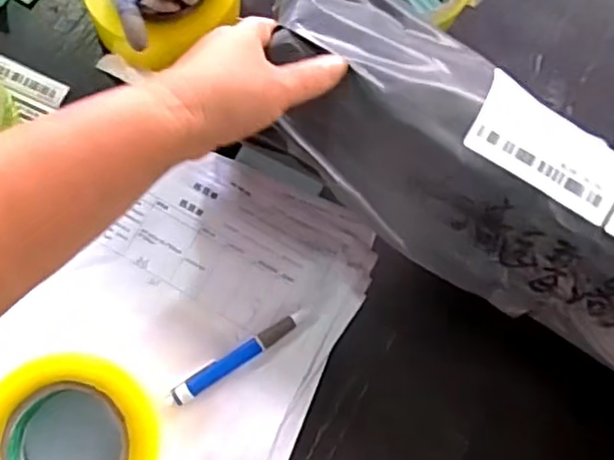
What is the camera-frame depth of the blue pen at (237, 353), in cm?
48.9
